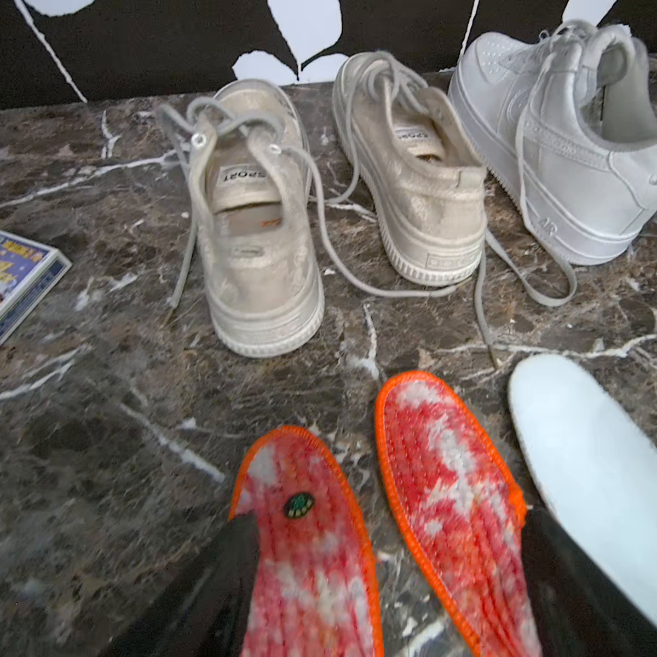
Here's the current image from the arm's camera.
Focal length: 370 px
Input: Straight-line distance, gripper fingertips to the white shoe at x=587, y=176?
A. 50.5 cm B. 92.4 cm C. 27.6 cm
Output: C.
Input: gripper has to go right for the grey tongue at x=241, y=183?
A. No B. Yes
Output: A.
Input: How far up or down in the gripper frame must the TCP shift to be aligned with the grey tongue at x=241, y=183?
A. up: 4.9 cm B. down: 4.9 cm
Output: A.
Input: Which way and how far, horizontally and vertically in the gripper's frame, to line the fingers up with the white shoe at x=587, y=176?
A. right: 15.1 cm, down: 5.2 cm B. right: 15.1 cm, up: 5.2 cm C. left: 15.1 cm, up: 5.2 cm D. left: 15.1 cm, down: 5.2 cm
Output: B.
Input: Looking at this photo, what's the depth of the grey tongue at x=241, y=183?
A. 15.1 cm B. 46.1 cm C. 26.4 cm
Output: C.
